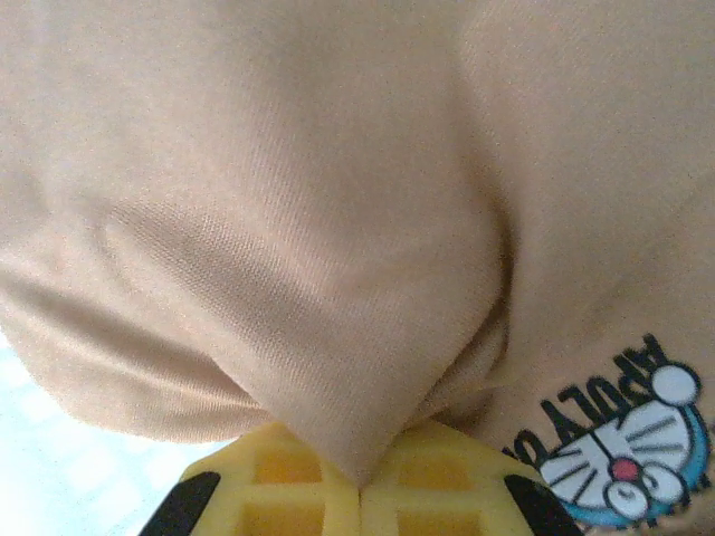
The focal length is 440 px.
Operator: Depth check: is the surface at (303,449) in front of the surface at (244,424) from the camera's point of view? (Y/N)
Robot: Y
Operator: distance from camera to the tan-orange soft cloth t-shirt located at (279,225)?
Robot: 0.075 meters.
Operator: Does the gap between the lens and the surface at (707,350) exceed 0.051 meters? (Y/N)
Robot: Y
Operator: Find the depth of the surface at (396,412).
Robot: Roughly 0.074 meters from the viewpoint.
Operator: Can you tell how far the surface at (498,474) is from the camera?
Robot: Maybe 0.063 meters.
Operator: Estimate how far the tan-orange soft cloth t-shirt located at (279,225) lies from the surface at (418,299) in the physical scene.
Robot: roughly 0.027 meters
Operator: Where along the depth axis is the surface at (418,299), counting from the camera?
Robot: 0.075 meters.
Operator: Please report the distance between the lens and the surface at (461,488).
Robot: 0.064 meters.
